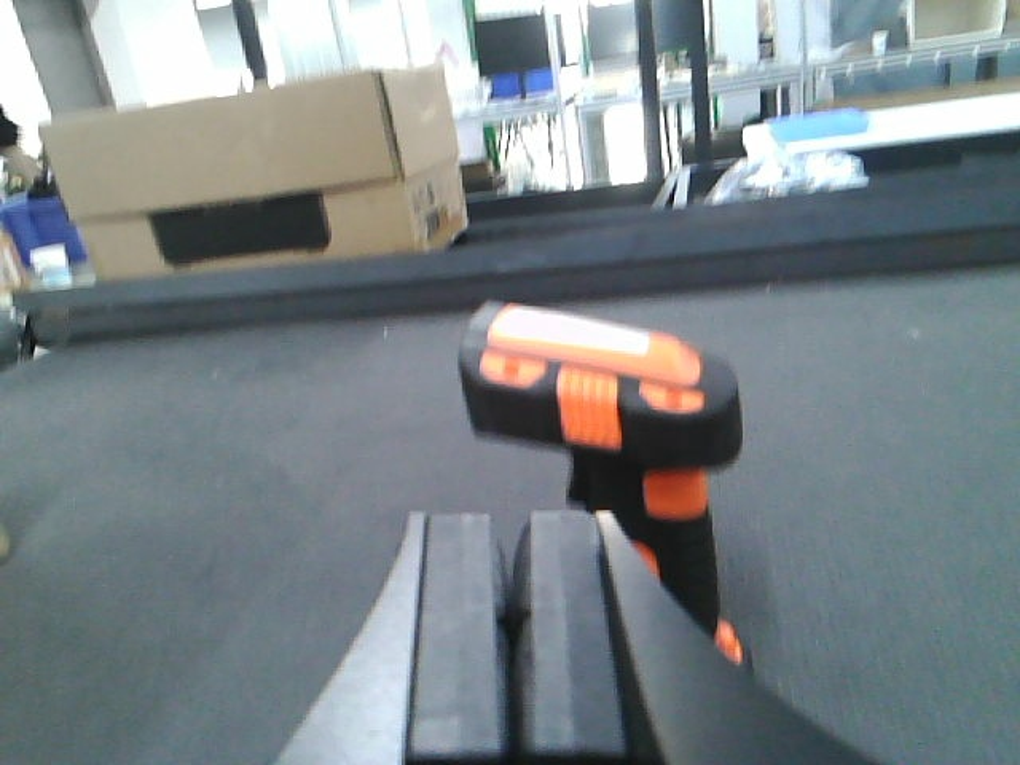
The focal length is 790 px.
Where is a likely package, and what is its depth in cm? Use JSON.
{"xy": [330, 166], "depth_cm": 97.6}
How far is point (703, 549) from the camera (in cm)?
31.8
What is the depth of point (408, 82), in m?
1.009
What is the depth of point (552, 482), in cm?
55.6
